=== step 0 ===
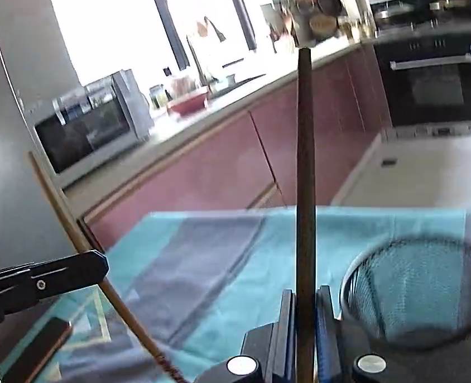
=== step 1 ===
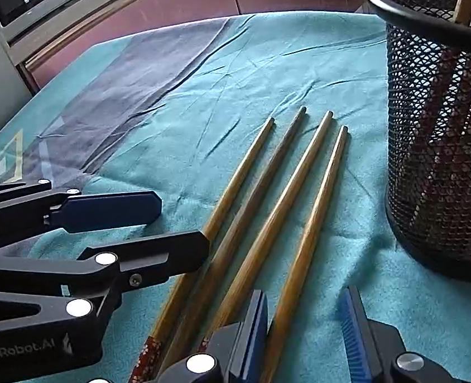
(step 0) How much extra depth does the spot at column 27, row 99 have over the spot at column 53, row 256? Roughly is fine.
approximately 19 inches

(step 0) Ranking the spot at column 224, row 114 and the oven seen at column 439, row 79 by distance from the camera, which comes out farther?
the oven seen at column 439, row 79

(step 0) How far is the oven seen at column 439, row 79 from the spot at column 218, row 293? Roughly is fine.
approximately 87 inches

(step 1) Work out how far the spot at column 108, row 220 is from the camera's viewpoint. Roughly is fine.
approximately 7 inches

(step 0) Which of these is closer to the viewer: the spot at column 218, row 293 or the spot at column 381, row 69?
the spot at column 218, row 293

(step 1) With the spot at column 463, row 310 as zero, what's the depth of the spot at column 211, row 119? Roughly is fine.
approximately 5 inches

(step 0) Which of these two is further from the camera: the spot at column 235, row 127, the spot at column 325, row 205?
the spot at column 325, row 205

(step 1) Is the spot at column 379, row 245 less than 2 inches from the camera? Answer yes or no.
no

